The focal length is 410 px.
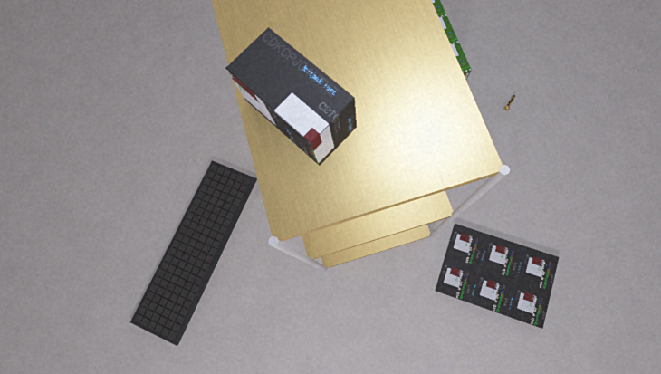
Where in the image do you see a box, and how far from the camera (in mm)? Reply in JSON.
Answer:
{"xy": [294, 95], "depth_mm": 405}

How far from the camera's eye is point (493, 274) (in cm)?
93.7

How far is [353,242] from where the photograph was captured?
0.711 metres

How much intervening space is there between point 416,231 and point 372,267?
0.135 metres

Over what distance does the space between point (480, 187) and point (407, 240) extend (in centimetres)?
46.5

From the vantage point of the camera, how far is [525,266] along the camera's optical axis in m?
0.935

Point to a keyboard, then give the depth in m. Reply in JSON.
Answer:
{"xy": [193, 253], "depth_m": 1.009}

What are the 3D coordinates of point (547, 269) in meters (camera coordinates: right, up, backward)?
(0.490, -0.186, -0.929)

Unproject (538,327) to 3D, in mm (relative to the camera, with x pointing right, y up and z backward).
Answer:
(460, -310, -912)

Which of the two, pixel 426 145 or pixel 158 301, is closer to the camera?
pixel 426 145

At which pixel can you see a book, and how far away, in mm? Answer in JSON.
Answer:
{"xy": [498, 275], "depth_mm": 936}

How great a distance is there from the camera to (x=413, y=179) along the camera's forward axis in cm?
45.2

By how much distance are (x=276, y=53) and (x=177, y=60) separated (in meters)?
0.867

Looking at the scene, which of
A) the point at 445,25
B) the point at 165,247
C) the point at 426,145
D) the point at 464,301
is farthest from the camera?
the point at 165,247

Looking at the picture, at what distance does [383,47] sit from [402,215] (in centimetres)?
31.4

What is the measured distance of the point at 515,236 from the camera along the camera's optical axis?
967mm

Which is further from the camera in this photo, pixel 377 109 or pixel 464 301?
pixel 464 301

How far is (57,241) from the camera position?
1.066 meters

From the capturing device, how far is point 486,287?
0.932m

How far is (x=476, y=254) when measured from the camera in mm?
951
